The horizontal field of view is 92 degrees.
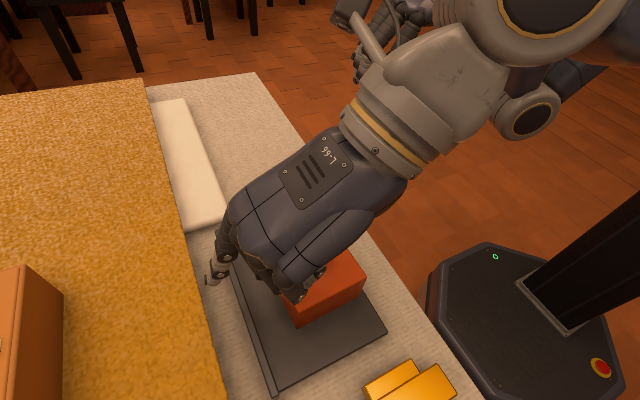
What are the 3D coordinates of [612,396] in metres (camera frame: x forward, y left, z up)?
(0.770, -0.732, -0.492)

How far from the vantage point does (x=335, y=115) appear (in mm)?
1903

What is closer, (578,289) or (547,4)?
(547,4)

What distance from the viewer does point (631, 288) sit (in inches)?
27.10

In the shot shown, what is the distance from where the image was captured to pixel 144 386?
0.256 meters

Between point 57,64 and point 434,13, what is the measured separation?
263.4cm

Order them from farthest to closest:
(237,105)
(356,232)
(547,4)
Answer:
(237,105)
(356,232)
(547,4)

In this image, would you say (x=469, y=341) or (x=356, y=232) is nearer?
(x=356, y=232)

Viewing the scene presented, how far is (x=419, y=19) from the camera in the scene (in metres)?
0.312

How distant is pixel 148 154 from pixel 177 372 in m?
0.298

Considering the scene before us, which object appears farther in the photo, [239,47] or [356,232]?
[239,47]

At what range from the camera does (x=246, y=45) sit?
2.422m

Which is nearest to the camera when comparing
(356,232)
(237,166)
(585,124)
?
(356,232)

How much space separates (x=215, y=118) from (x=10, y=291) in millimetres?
388

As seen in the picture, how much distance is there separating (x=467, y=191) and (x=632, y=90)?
2264 mm

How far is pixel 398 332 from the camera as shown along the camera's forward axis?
13.20 inches

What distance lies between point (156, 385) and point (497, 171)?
184.7 centimetres

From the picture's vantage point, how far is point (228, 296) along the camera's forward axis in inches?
13.52

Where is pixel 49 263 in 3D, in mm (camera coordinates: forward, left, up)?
(318, 279, -66)

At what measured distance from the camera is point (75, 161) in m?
0.414

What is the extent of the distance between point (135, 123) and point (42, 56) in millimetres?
2340

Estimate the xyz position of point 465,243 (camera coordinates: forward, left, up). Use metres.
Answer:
(1.350, -0.639, -0.191)

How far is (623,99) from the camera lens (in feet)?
7.972
